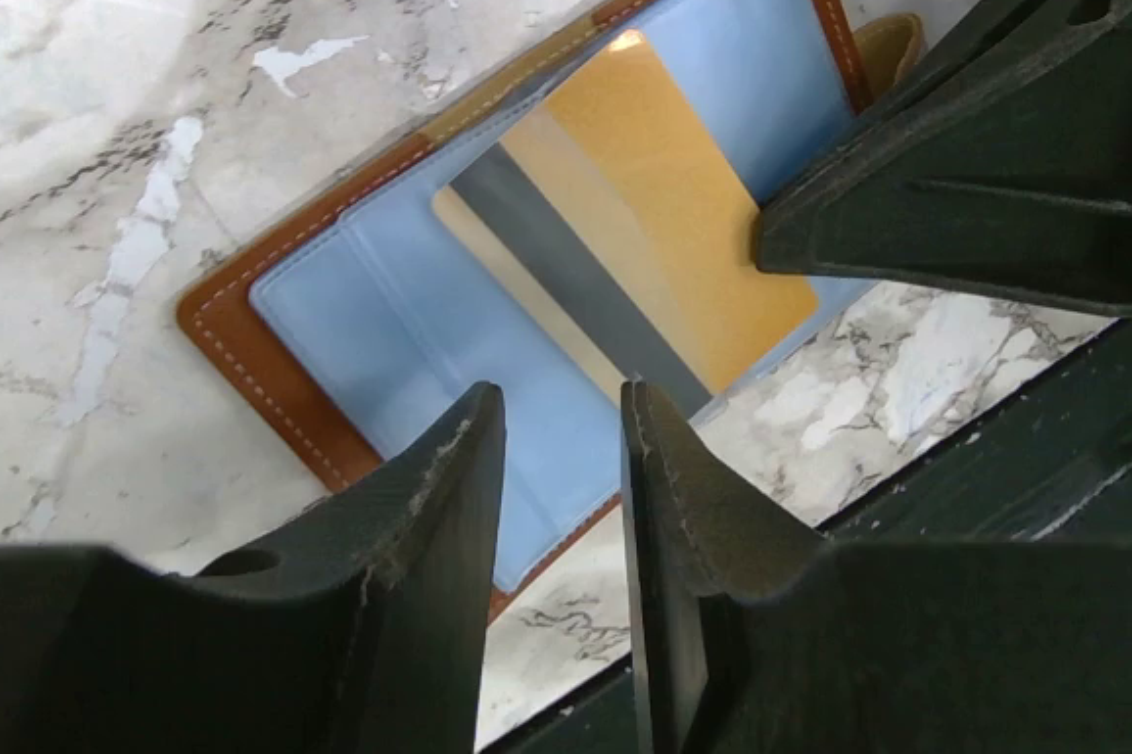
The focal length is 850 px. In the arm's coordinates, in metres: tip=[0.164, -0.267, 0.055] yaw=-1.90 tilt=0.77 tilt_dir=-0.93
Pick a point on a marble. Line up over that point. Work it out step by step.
Marble: pixel (124, 10)
Where the gripper would land: (490, 344)
Offset right in the image ≈ -0.059 m
Offset up in the image ≈ 0.065 m
Image right, in the arm's axes = (cos(yaw), sin(yaw)) = (cos(-1.90), sin(-1.90)) = (-0.323, -0.946)
Image up, in the arm's axes = (-sin(yaw), cos(yaw)) = (0.946, -0.323)
Move = offset right · image right + offset up · image up = -0.059 · (-0.323, -0.946) + 0.065 · (0.946, -0.323) = (0.081, 0.035) m
Goal = tip + move = (0.164, -0.267) + (0.081, 0.035) = (0.245, -0.232) m
Distance to move = √(0.081² + 0.035²) = 0.088 m
Lined up already (within 0.02 m)? 0.088 ≥ 0.02, so no
